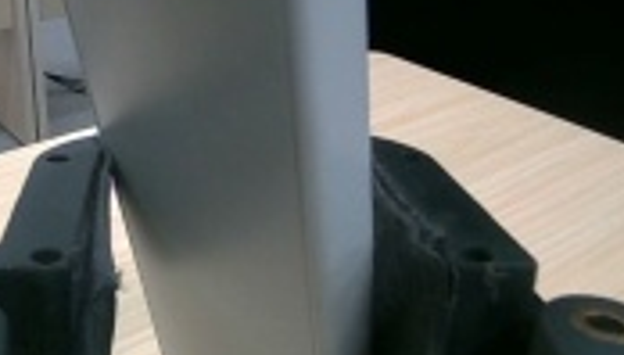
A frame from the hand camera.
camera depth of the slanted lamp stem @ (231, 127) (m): 0.076
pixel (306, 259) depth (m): 0.076
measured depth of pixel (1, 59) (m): 1.828
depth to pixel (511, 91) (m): 1.437
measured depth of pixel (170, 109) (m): 0.084
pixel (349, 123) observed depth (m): 0.071
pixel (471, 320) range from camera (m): 0.077
